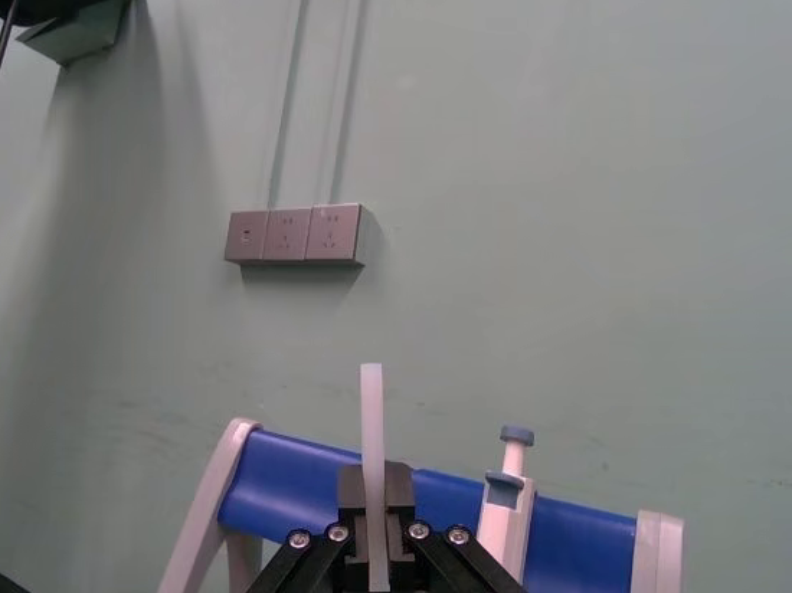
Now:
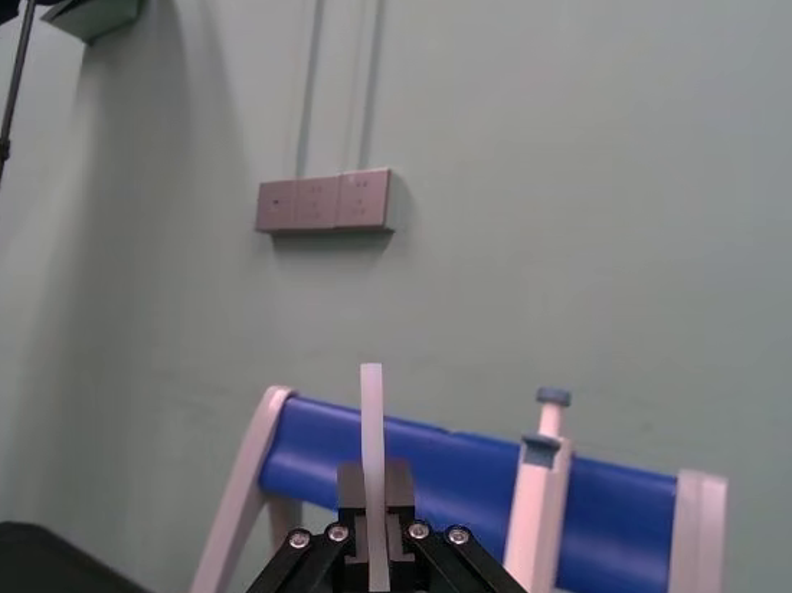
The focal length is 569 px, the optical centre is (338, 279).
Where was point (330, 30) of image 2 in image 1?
[307, 67]
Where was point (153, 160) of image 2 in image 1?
[123, 185]
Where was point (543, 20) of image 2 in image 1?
[512, 69]
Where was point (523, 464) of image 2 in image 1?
[487, 503]
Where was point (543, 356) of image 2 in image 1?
[507, 394]
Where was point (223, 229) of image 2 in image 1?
[192, 257]
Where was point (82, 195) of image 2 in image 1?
[48, 216]
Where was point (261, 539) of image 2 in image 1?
[220, 574]
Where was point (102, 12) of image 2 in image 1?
[80, 36]
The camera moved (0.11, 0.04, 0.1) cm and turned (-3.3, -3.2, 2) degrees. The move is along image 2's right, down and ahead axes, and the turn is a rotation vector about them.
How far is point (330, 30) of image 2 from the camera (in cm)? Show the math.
Same point in image 1: (307, 67)
Lens distortion: small
Corrected for the turn = (307, 67) rotated by (3.3, 3.2, -2) degrees = (330, 30)
Shift in x = 330 − 330 = 0 px, too small to triangulate
Estimated depth ≈ 102.7 cm
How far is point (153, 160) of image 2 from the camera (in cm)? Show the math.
Same point in image 1: (123, 185)
Lens distortion: small
Corrected for the turn = (123, 185) rotated by (3.3, 3.2, -2) degrees = (153, 160)
Shift in x = 153 − 153 = 0 px, too small to triangulate
Estimated depth ≈ 130.0 cm
